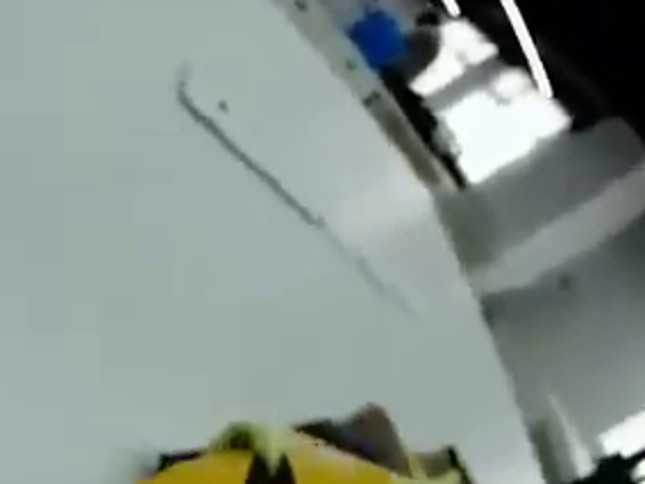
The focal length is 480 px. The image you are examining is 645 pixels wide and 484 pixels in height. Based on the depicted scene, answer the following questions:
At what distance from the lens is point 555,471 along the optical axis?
5.536ft

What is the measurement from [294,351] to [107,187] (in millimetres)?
108

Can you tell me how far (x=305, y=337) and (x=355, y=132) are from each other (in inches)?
19.34

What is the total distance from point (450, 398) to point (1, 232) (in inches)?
14.88

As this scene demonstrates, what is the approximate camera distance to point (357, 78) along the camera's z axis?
2.244 m

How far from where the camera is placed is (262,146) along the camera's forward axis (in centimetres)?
31.0

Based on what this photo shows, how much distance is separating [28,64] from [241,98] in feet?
0.633

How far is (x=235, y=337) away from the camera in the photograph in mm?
180

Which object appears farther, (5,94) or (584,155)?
(584,155)

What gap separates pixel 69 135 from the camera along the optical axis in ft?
0.495

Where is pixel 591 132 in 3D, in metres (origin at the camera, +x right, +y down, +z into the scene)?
(2.541, -1.010, 3.936)

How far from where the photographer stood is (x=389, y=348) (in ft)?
1.063

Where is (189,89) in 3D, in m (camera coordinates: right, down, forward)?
(-0.074, -0.087, 0.258)

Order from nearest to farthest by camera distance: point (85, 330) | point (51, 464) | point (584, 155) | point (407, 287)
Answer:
1. point (51, 464)
2. point (85, 330)
3. point (407, 287)
4. point (584, 155)

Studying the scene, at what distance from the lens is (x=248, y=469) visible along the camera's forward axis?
0.098 meters

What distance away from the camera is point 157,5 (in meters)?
0.292

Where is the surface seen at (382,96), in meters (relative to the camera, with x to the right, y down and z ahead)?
(0.314, -0.730, 2.353)

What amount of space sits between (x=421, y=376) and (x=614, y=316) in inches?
178.61

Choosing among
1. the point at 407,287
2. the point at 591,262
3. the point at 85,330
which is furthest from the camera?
the point at 591,262

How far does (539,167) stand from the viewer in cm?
410.9

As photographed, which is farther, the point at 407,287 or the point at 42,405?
the point at 407,287

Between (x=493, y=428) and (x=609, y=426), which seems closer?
(x=493, y=428)

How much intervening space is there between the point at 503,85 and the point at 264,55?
18.541 ft
